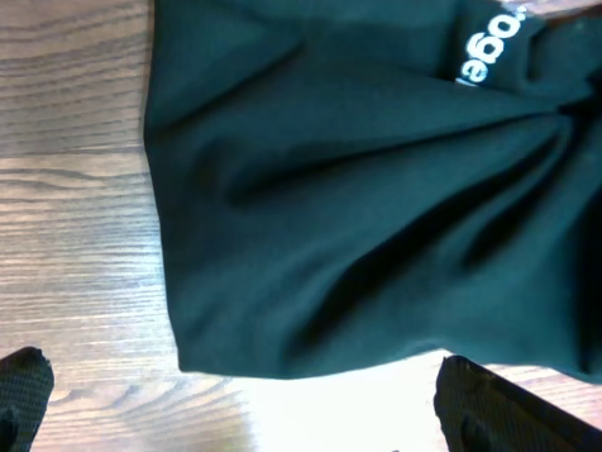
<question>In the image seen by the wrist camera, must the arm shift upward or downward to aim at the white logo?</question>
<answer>Up.</answer>
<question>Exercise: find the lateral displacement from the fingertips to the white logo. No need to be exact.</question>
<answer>Right: 99 mm.</answer>
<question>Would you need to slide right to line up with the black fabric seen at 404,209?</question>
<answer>Yes.</answer>
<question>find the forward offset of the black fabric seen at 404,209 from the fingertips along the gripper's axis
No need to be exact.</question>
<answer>112 mm.</answer>
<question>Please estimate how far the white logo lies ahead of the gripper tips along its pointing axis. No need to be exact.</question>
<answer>111 mm.</answer>
